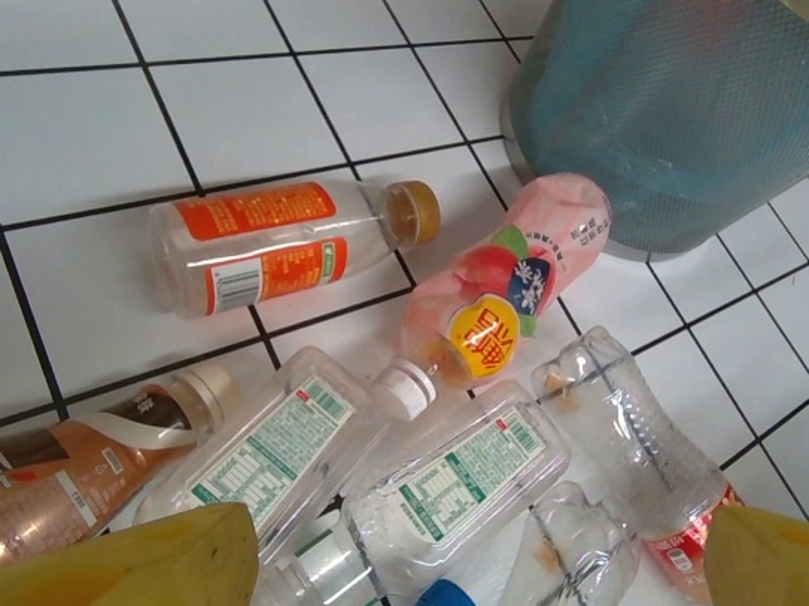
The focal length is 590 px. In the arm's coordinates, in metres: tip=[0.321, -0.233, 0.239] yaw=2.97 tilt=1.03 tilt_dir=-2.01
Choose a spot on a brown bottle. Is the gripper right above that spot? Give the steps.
Brown bottle: at (73, 465)
Spot straight below the gripper: (293, 603)
Gap right in the picture ~ -0.092 m
Gap up in the picture ~ 0.044 m
Picture right, in the arm's axes = (cos(yaw), sin(yaw)) = (cos(2.97), sin(2.97)) = (-0.985, 0.171)
Picture up, in the arm's axes = (-sin(yaw), cos(yaw)) = (-0.171, -0.985)
Move = gap right * picture right + gap up * picture up = -0.092 * (-0.985, 0.171) + 0.044 * (-0.171, -0.985) = (0.083, -0.059) m
Target = tip + move = (0.321, -0.233) + (0.083, -0.059) = (0.404, -0.292) m
Distance to move = sqrt(0.083**2 + (-0.059)**2) = 0.102 m
Lined up (within 0.02 m)? 0.102 >= 0.02, so no
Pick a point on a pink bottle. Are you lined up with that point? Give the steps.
Pink bottle: at (513, 279)
Spot straight below the gripper: (293, 603)
Gap right in the picture ~ 0.090 m
Gap up in the picture ~ 0.165 m
Picture right, in the arm's axes = (cos(yaw), sin(yaw)) = (cos(2.97), sin(2.97)) = (-0.985, 0.171)
Picture up, in the arm's axes = (-sin(yaw), cos(yaw)) = (-0.171, -0.985)
Move = gap right * picture right + gap up * picture up = 0.090 * (-0.985, 0.171) + 0.165 * (-0.171, -0.985) = (-0.117, -0.147) m
Target = tip + move = (0.321, -0.233) + (-0.117, -0.147) = (0.204, -0.380) m
Distance to move = sqrt((-0.117)**2 + (-0.147)**2) = 0.188 m
Lined up (within 0.02 m)? 0.188 >= 0.02, so no
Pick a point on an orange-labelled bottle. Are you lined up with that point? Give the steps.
Orange-labelled bottle: at (267, 241)
Spot straight below the gripper: (293, 603)
Gap right in the picture ~ -0.040 m
Gap up in the picture ~ 0.157 m
Picture right, in the arm's axes = (cos(yaw), sin(yaw)) = (cos(2.97), sin(2.97)) = (-0.985, 0.171)
Picture up, in the arm's axes = (-sin(yaw), cos(yaw)) = (-0.171, -0.985)
Move = gap right * picture right + gap up * picture up = -0.040 * (-0.985, 0.171) + 0.157 * (-0.171, -0.985) = (0.013, -0.161) m
Target = tip + move = (0.321, -0.233) + (0.013, -0.161) = (0.334, -0.394) m
Distance to move = sqrt(0.013**2 + (-0.161)**2) = 0.162 m
Lined up (within 0.02 m)? 0.162 >= 0.02, so no
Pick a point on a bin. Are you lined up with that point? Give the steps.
Bin: at (699, 107)
Spot straight below the gripper: (293, 603)
Gap right in the picture ~ 0.168 m
Gap up in the picture ~ 0.249 m
Picture right, in the arm's axes = (cos(yaw), sin(yaw)) = (cos(2.97), sin(2.97)) = (-0.985, 0.171)
Picture up, in the arm's axes = (-sin(yaw), cos(yaw)) = (-0.171, -0.985)
Move = gap right * picture right + gap up * picture up = 0.168 * (-0.985, 0.171) + 0.249 * (-0.171, -0.985) = (-0.208, -0.217) m
Target = tip + move = (0.321, -0.233) + (-0.208, -0.217) = (0.113, -0.450) m
Distance to move = sqrt((-0.208)**2 + (-0.217)**2) = 0.301 m
Lined up (within 0.02 m)? 0.301 >= 0.02, so no
